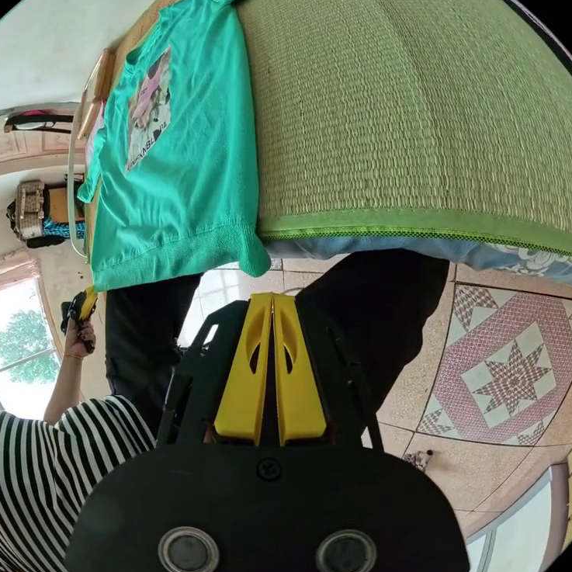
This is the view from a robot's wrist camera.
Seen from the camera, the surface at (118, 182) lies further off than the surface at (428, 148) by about 32.0 centimetres.
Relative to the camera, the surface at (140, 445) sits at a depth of 25.4 centimetres.
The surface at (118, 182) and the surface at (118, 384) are 53.2 centimetres apart.
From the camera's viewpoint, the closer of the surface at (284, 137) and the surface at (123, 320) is the surface at (284, 137).
